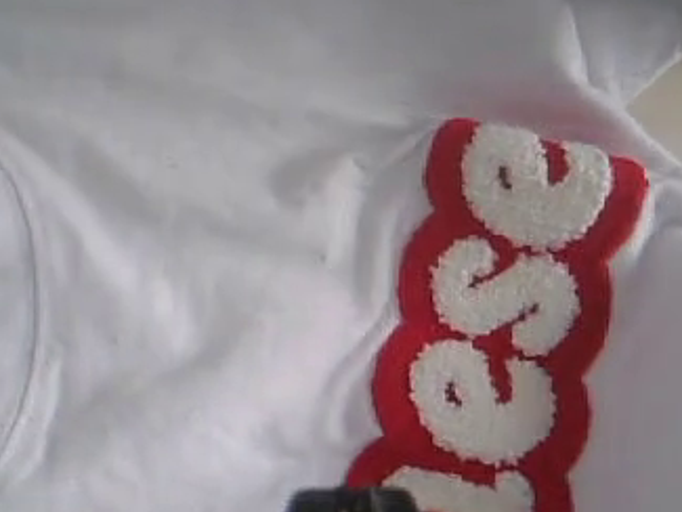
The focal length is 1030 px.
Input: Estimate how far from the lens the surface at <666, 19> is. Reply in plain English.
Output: About 361 mm.
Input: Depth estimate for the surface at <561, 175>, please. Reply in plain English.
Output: Approximately 326 mm.
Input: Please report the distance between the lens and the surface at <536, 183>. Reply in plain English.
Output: It's 324 mm away.
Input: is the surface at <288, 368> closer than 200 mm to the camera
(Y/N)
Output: N.
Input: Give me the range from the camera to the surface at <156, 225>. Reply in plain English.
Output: Close to 304 mm.
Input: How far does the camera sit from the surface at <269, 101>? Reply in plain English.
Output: Roughly 321 mm from the viewpoint.
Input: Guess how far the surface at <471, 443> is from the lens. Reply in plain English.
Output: Maybe 302 mm.
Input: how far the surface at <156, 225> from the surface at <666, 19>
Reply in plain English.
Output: 191 mm
